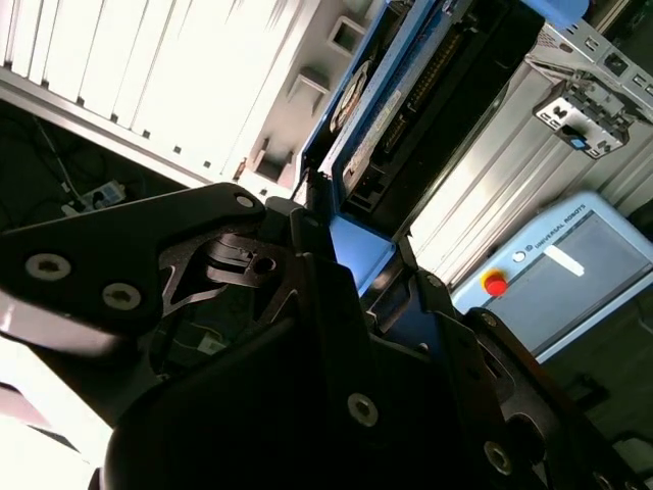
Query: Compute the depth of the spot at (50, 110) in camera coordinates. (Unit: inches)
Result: Estimated at 18.7 inches.
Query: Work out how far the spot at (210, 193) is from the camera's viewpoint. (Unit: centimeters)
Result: 10.3 centimeters.
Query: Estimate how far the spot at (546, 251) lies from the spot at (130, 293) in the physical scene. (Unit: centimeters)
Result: 59.8 centimeters or so.
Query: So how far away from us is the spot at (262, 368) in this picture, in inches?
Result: The depth is 2.9 inches.
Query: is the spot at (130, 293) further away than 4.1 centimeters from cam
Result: Yes.
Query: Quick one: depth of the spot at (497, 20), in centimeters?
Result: 10.9 centimeters from the camera.
